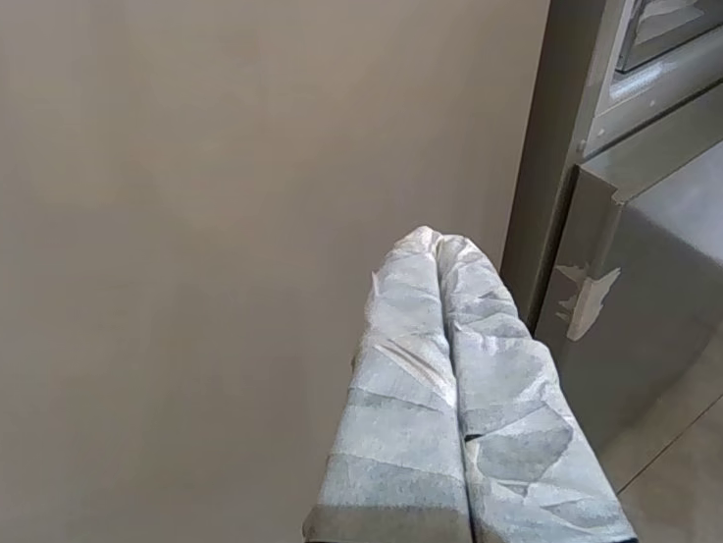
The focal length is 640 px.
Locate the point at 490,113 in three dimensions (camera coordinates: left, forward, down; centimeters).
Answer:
(-10.3, 50.7, -12.4)

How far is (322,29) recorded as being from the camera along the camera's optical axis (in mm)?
364

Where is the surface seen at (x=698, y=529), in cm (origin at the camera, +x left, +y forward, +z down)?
(-56.0, 101.8, 42.7)

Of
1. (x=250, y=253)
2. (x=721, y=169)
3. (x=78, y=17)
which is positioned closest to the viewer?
(x=78, y=17)

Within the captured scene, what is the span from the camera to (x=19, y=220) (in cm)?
31.1

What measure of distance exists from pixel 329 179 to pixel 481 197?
7.41 inches

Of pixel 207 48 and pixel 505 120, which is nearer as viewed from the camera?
pixel 207 48

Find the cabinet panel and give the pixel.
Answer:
[94, 225]

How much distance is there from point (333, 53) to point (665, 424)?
1.044 metres

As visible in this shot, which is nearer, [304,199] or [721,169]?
[304,199]

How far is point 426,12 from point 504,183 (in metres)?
0.210

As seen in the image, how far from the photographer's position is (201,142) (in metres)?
0.352

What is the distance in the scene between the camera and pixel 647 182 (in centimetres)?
54.3

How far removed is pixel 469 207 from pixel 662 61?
0.770ft

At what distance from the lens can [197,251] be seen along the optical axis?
0.389 m

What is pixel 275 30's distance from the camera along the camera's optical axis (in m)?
0.347

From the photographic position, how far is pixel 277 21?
1.128 ft

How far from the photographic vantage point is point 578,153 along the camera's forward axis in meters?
0.560
